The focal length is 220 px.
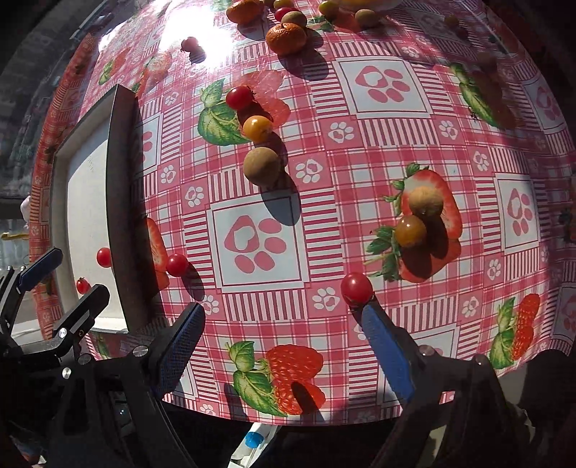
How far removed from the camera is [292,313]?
0.538 ft

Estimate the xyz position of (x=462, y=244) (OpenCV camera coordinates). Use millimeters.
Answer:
(142, -1, 132)

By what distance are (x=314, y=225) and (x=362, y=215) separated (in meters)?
0.035

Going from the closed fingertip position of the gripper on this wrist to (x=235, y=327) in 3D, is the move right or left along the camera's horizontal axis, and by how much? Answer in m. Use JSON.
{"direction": "left", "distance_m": 0.041}

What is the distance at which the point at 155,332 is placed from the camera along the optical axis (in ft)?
0.642

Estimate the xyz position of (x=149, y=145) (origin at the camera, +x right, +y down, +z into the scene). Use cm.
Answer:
(-14.1, -10.6, 18.7)

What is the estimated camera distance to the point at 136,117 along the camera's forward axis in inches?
7.46

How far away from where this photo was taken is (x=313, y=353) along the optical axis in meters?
0.162

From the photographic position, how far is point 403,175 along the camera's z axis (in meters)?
0.141

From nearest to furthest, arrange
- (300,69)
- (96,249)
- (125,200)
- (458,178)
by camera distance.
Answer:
(458,178) → (300,69) → (125,200) → (96,249)

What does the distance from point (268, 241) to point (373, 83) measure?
0.161 metres

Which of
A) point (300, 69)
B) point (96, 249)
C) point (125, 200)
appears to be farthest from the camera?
point (96, 249)

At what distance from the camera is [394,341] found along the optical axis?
7.4 cm

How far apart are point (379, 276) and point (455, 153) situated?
0.122m

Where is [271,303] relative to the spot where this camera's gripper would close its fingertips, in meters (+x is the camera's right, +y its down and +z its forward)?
(-0.010, 0.008, 0.038)

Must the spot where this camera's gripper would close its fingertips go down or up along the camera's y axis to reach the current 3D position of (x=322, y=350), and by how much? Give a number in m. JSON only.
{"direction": "down", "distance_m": 0.046}

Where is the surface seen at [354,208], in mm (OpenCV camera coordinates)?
(50, -26, 150)

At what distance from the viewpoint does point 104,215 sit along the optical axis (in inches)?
7.91

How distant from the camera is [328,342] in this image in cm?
15.9

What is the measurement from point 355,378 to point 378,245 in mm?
111

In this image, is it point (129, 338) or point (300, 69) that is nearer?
point (300, 69)

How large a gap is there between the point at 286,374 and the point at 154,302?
5.68 inches

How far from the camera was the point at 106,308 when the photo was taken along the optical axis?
21.1cm

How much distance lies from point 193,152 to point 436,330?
0.258m

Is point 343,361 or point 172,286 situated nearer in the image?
point 343,361

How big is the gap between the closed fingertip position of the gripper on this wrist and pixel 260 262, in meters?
0.048

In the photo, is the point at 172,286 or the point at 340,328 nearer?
the point at 340,328
